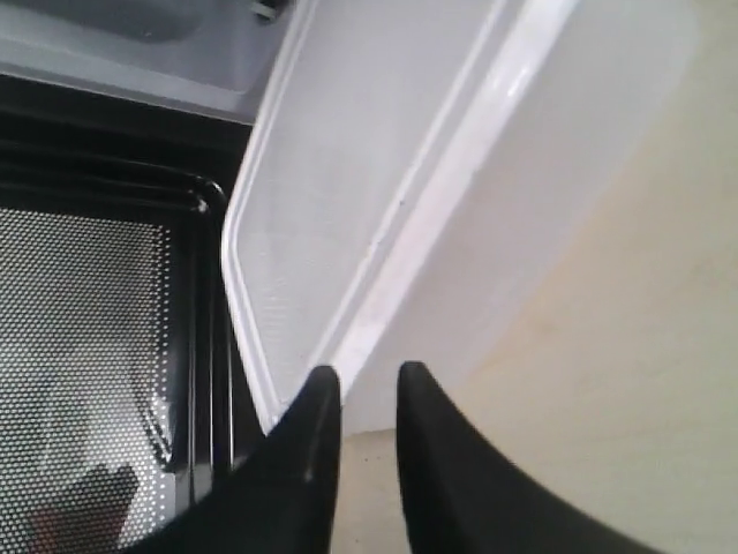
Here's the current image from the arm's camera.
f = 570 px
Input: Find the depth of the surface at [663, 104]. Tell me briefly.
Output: It's 6.2 inches away.
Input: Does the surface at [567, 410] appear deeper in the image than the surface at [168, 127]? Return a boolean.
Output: false
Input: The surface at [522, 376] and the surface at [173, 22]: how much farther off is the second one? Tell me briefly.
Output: Roughly 4.7 inches farther from the camera.
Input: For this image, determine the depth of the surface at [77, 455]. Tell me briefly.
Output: Its depth is about 10.2 inches.
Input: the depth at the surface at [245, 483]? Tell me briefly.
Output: 2.9 inches, roughly.
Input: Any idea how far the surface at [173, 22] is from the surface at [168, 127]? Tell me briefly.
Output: 2.4 inches or so.
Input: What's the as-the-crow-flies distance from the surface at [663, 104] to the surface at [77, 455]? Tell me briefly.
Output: Estimated: 10.6 inches.
